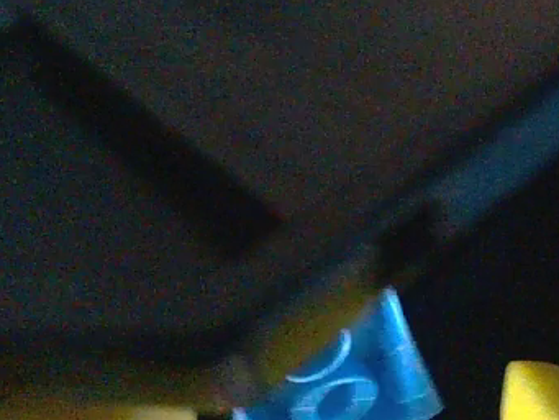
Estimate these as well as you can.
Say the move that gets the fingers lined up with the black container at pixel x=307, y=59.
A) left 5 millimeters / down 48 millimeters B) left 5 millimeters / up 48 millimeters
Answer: B)
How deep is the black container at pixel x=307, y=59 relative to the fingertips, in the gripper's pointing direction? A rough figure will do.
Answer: 6 millimeters
